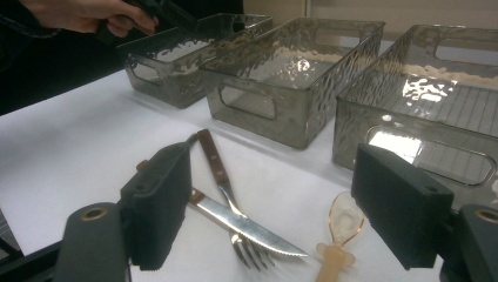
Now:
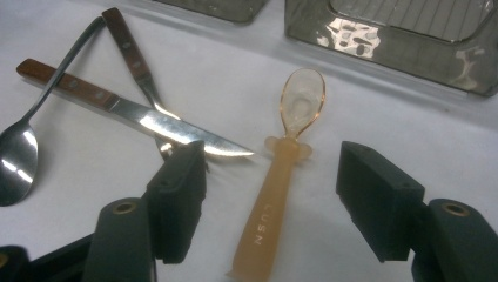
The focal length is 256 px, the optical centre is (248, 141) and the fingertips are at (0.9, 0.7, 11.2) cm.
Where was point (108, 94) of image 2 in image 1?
[198, 193]
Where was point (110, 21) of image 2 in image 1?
[202, 138]
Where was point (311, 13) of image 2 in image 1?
[352, 146]
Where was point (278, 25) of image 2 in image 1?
[327, 152]
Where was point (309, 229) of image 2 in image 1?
out of view
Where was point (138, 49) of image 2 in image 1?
[221, 161]
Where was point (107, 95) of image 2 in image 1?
[197, 194]
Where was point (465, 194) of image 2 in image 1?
out of view
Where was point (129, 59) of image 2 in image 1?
[215, 168]
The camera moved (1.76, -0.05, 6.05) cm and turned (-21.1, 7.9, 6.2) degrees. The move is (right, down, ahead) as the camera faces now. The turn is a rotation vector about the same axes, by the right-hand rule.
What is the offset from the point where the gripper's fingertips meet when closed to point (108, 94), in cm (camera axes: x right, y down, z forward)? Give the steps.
In image 1: (198, 193)
Lens distortion: small
Without the rotation = (198, 193) rotated by (21.1, -7.9, -6.2) degrees = (161, 105)
Shift in x = 161 − 108 = 53 px
Pixels from centre = 161 − 248 = -87 px
Depth = (focal length × move right − pixels from centre × move ahead) ÷ shift = (256 × 1.76 − (-87) × 6.05) ÷ 53 = (450.56 − (-526.35)) ÷ 53 = 976.91 ÷ 53 = 18.4 cm
Right of the camera = (x − centre x) × depth ÷ focal length = (108 − 248) × 18.4 ÷ 256 = -10.1 cm
Down from the camera = (y − centre y) × depth ÷ focal length = (94 − 141) × 18.4 ÷ 256 = -3.4 cm
Offset = (right, down, depth) − fingertips = (-10.1, -3.4, 18.4) − (0.9, 0.7, 11.2) = (-11.0, -4.1, 7.2) cm
Between the fingers? no
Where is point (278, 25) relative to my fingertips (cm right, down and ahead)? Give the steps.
In image 1: (327, 152)
Lens distortion: small
Without the rotation = (327, 152) rotated by (21.1, -7.9, -6.2) degrees = (288, 49)
Shift in y = 49 − 25 = 24 px
Pixels from centre = 49 − 141 = -92 px
Depth = (focal length × move down − pixels from centre × move ahead) ÷ shift = (256 × (-0.05) − (-92) × 6.05) ÷ 24 = (-12.8 − (-556.6)) ÷ 24 = 543.8 ÷ 24 = 22.7 cm
Right of the camera = (x − centre x) × depth ÷ focal length = (278 − 248) × 22.7 ÷ 256 = 2.7 cm
Down from the camera = (y − centre y) × depth ÷ focal length = (25 − 141) × 22.7 ÷ 256 = -10.3 cm
Offset = (right, down, depth) − fingertips = (2.7, -10.3, 22.7) − (0.9, 0.7, 11.2) = (1.8, -11.0, 11.5) cm
Between the fingers? no
